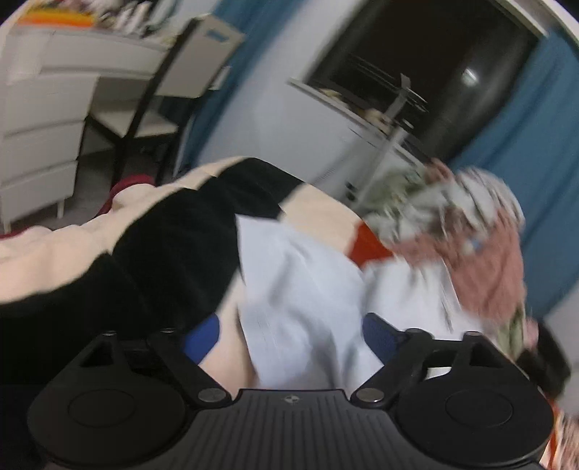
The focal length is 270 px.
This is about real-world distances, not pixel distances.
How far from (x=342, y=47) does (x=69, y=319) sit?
5.689 ft

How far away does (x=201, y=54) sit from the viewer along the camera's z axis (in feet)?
2.46

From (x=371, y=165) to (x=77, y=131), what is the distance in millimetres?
1205

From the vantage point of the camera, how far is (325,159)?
145.5cm

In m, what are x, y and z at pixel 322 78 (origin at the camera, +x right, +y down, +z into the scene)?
(0.180, -1.034, 1.352)

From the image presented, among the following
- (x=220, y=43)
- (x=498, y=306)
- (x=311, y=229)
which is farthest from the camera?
(x=498, y=306)

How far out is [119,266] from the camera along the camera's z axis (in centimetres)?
15.9

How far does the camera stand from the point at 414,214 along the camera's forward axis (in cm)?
102.6

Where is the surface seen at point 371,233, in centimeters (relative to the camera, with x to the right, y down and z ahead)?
(14.1, -3.5, 47.1)

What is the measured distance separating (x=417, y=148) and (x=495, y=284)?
892 millimetres

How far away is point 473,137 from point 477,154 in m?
0.23

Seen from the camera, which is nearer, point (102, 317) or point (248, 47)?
point (102, 317)

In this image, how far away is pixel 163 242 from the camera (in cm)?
18.9

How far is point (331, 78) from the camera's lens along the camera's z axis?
4.437ft

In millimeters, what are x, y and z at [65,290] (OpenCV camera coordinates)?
(-144, 24, 125)

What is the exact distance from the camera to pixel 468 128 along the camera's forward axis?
1.25 metres

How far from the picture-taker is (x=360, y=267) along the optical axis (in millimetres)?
367

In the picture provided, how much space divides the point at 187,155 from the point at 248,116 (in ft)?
1.50

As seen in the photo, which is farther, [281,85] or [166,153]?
[281,85]

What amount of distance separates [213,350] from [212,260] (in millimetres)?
74

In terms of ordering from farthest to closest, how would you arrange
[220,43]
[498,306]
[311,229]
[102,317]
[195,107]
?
[195,107] > [498,306] > [220,43] > [311,229] > [102,317]

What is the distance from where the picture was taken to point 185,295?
17.4 centimetres

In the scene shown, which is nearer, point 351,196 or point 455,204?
point 455,204
